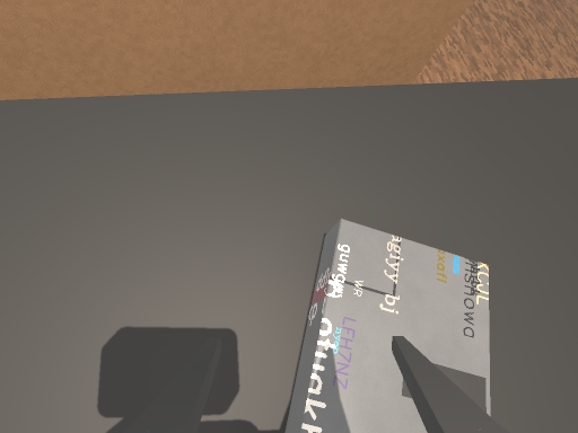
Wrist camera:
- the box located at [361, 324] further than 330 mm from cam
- no
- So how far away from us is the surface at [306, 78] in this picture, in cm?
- about 68.1 cm
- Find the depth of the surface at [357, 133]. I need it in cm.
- about 30.8 cm
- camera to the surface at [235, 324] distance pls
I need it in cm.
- about 22.6 cm
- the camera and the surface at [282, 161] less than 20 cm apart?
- no
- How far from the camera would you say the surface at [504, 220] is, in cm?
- about 30.6 cm
